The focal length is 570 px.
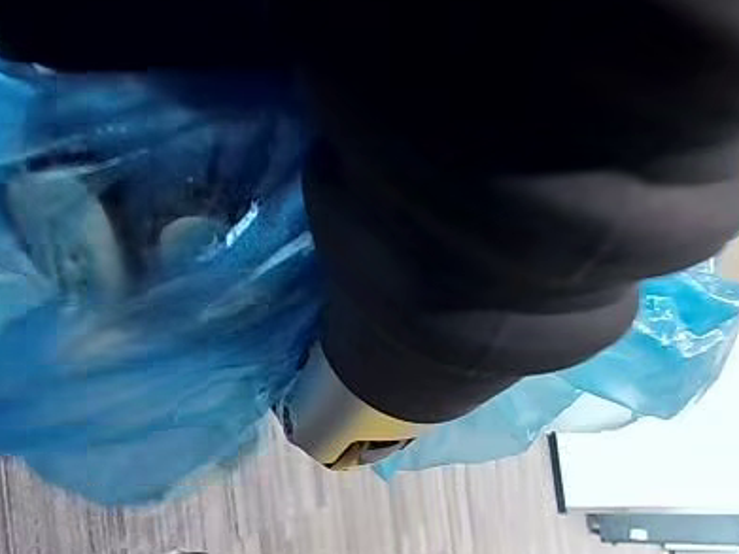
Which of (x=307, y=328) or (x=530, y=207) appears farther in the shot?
(x=307, y=328)

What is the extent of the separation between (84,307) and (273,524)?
0.869 m

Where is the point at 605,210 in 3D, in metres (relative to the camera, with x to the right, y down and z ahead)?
(0.026, -0.007, 0.067)

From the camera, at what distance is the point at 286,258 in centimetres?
10.7

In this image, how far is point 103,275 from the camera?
0.108m

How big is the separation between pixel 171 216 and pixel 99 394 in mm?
44

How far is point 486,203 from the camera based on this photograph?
0.221 feet

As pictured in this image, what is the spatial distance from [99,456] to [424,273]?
9.4 cm

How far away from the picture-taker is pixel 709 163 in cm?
6.4

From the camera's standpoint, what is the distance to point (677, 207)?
0.068 metres

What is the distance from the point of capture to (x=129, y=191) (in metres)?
0.101

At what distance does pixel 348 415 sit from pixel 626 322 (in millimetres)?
53

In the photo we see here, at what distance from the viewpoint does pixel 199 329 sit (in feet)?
0.364

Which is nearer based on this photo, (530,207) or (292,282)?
(530,207)

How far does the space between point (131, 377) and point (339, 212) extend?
6.5 cm

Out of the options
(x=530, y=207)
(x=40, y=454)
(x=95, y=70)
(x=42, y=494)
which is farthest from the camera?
(x=42, y=494)

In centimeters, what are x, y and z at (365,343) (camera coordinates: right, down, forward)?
(-0.1, 1.1, 9.3)

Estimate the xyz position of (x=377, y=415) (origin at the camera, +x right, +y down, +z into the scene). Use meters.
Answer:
(0.001, 0.027, 0.107)

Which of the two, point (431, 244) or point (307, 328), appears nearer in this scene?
point (431, 244)

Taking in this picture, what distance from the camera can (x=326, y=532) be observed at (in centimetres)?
97.2

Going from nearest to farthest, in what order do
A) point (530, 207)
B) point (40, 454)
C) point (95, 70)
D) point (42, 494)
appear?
point (530, 207)
point (95, 70)
point (40, 454)
point (42, 494)

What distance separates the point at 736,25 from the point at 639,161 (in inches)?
0.60

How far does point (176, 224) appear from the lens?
0.103 metres
